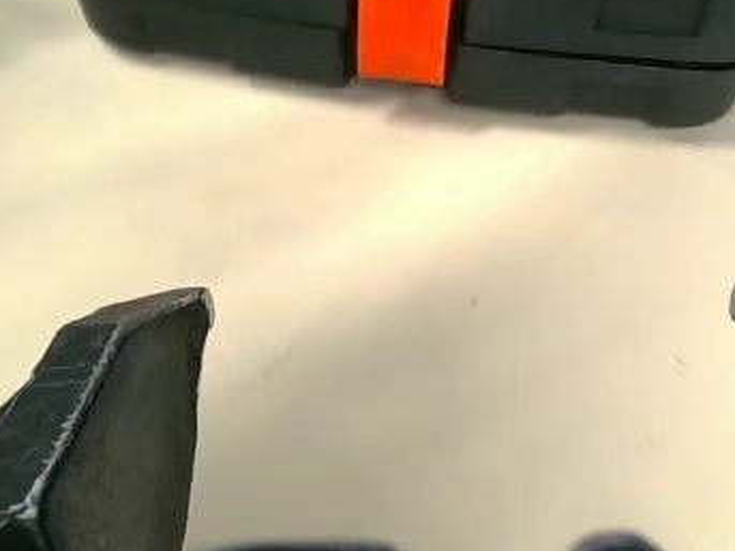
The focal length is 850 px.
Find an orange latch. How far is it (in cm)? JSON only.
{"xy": [401, 3], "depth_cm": 22.5}
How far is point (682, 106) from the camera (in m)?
0.244
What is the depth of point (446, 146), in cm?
24.0
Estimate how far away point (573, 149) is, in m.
0.242
